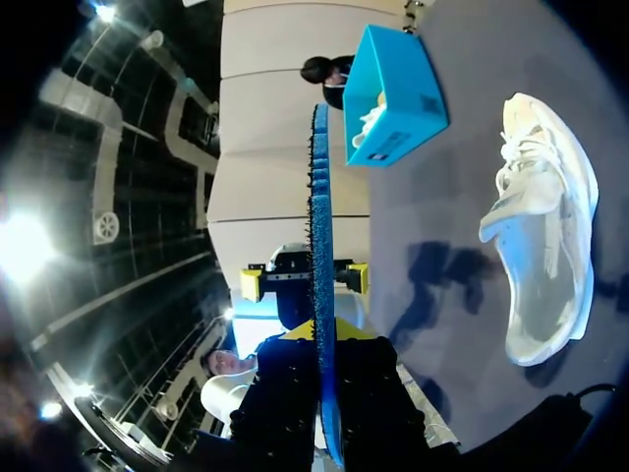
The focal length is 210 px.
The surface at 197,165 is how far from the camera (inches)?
Roughly 170.2 inches.
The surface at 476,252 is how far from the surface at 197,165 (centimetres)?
Approximately 578.6 centimetres.
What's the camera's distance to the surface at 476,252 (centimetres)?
It's roughly 29.0 centimetres from the lens.
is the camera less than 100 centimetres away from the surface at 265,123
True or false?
False
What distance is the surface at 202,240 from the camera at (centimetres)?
Looks like 487.5 centimetres.
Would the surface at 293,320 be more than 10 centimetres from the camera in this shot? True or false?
True
